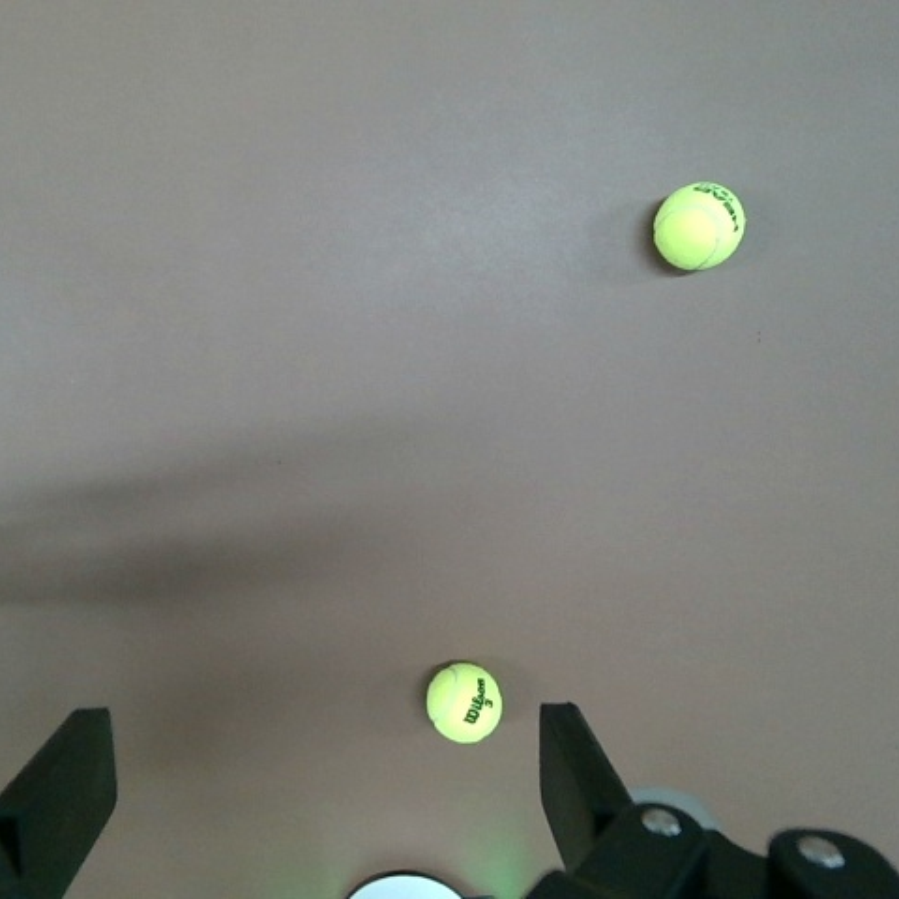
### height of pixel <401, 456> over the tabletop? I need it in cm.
0.0

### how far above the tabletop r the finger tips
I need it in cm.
49.0

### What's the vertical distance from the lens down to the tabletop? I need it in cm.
63.9

